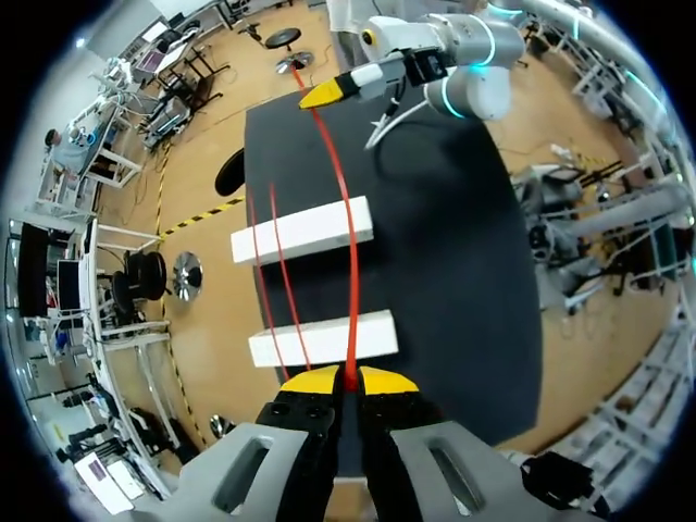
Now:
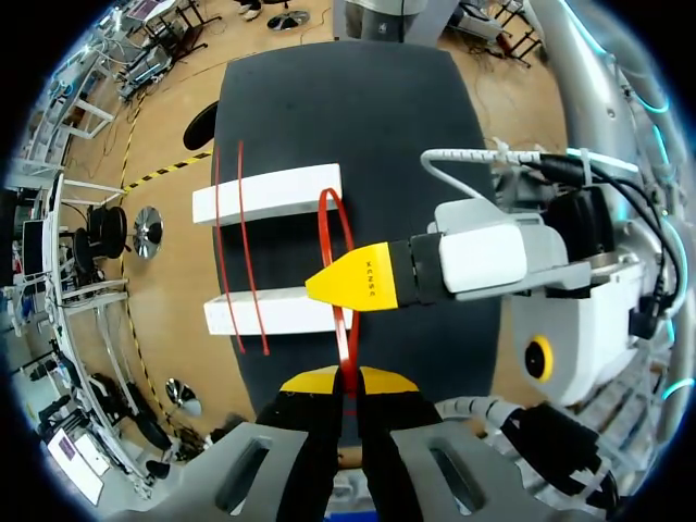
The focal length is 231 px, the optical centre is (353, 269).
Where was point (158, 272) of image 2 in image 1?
[199, 313]
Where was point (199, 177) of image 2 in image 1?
[233, 224]
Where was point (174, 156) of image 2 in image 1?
[207, 202]
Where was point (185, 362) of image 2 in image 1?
[229, 399]
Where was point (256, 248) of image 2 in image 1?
[297, 284]
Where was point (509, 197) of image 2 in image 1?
[536, 204]
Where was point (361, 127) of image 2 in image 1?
[382, 159]
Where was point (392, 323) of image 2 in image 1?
[435, 345]
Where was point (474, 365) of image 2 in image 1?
[520, 379]
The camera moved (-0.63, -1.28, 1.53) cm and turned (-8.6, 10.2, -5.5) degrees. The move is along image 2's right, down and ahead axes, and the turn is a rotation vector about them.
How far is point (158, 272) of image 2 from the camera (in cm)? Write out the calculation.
In image 1: (199, 313)
Lens distortion: too large to triangulate
Estimated depth ≈ 118.5 cm
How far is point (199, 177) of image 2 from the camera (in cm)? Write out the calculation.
In image 1: (233, 224)
Lens distortion: too large to triangulate
Estimated depth ≈ 115.1 cm
